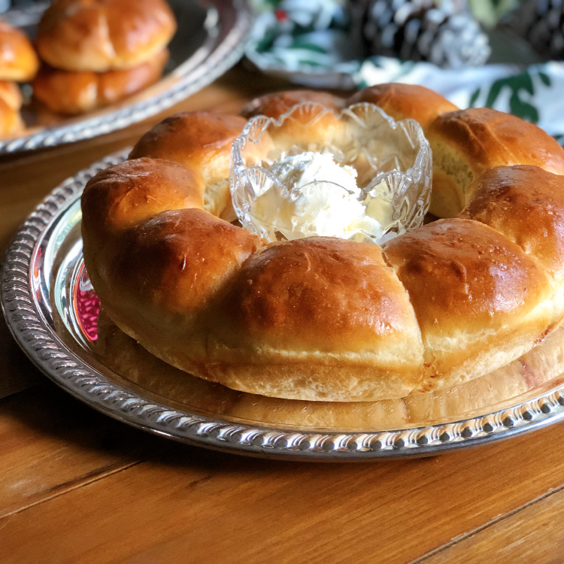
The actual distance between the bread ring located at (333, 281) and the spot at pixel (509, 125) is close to 17.4 cm.
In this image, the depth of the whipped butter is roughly 54.9 cm.
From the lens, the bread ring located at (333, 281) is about 48.5 cm away.
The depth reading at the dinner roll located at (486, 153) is 58.3 cm.
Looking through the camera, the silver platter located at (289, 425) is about 48.6 cm away.
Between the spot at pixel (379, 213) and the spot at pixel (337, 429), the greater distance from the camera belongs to the spot at pixel (379, 213).
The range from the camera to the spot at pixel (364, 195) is 56.5 cm.
